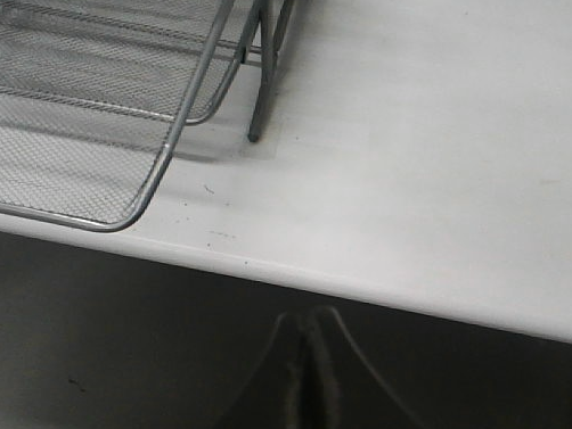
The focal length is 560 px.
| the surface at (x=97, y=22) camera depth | 21.4 inches. |
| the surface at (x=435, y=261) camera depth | 16.4 inches. |
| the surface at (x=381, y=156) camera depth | 18.4 inches. |
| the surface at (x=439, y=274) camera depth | 16.2 inches. |
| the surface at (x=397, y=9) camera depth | 22.0 inches. |
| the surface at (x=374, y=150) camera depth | 18.5 inches. |
